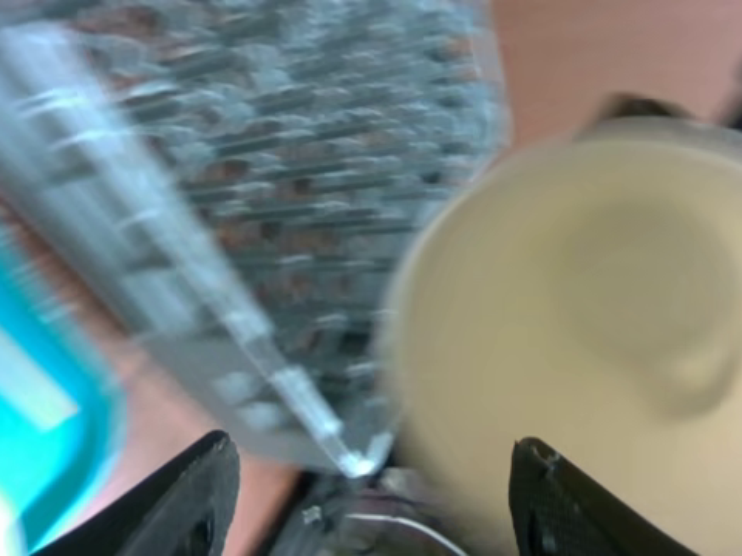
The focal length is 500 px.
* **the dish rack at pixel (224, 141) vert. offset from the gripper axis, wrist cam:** up by 0.4 cm
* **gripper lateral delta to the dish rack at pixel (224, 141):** left by 10.7 cm
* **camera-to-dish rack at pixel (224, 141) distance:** 35.5 cm
